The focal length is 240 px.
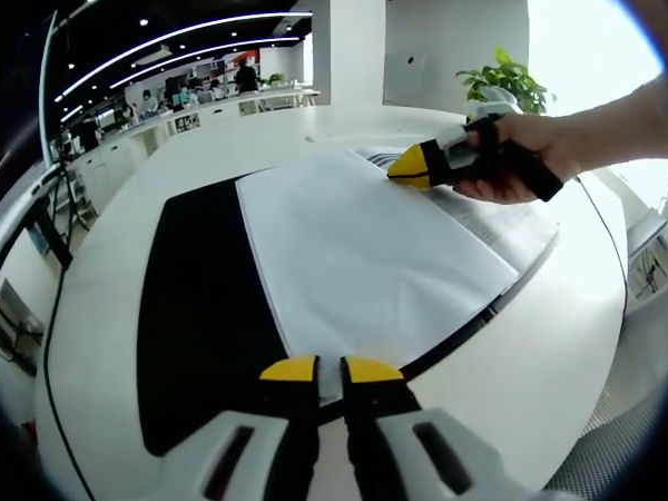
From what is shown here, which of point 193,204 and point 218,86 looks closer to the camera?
point 193,204

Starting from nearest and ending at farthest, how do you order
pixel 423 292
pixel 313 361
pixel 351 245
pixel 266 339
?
pixel 313 361
pixel 266 339
pixel 423 292
pixel 351 245

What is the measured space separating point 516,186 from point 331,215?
0.20m

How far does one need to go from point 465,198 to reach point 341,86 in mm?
2795

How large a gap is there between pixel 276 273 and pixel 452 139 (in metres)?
0.20

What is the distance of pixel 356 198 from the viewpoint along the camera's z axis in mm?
245

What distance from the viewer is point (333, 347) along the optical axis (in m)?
0.13

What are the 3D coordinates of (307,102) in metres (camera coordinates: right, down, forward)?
(-0.345, -1.996, 2.712)

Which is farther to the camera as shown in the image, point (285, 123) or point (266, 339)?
point (285, 123)

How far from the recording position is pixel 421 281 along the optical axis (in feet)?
0.53

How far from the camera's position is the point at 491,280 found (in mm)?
156

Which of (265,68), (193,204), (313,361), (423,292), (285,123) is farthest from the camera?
(265,68)

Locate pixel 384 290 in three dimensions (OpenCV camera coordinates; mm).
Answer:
(35, 27, 157)

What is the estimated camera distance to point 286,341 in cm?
13.1

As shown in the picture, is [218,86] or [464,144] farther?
[218,86]

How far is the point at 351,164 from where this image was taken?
311 mm

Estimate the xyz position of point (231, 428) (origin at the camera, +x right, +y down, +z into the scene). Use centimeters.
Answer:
(-2.8, 5.0, 4.7)

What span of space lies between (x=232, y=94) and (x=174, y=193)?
15.096 ft

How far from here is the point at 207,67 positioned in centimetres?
310.4

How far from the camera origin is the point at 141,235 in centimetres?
21.4

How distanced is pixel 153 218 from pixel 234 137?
0.37 meters

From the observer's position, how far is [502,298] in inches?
5.92

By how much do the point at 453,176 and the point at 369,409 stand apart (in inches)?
9.11
